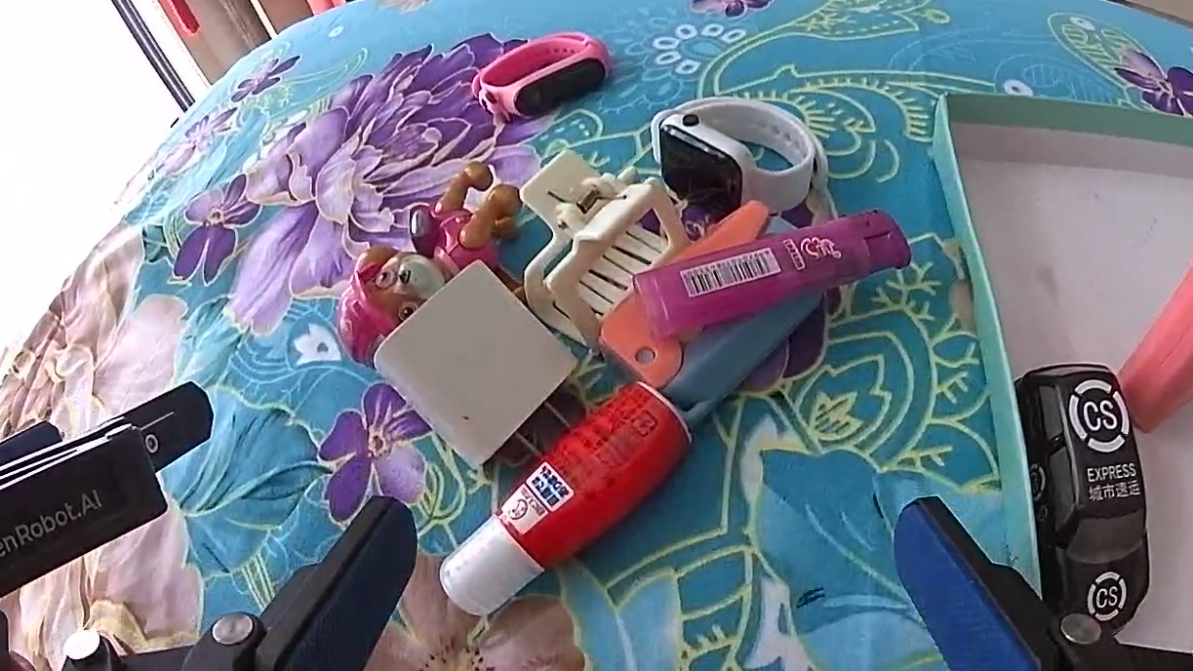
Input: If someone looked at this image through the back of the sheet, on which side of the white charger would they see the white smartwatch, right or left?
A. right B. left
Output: B
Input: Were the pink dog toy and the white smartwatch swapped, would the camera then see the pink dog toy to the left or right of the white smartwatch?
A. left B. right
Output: B
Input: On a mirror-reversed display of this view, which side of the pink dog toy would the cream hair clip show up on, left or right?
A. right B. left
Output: B
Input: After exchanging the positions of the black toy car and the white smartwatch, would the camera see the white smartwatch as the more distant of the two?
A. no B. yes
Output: A
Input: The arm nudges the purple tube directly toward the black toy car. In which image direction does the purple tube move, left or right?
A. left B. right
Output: B
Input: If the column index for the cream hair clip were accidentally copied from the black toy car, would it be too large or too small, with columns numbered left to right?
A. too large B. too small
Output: A
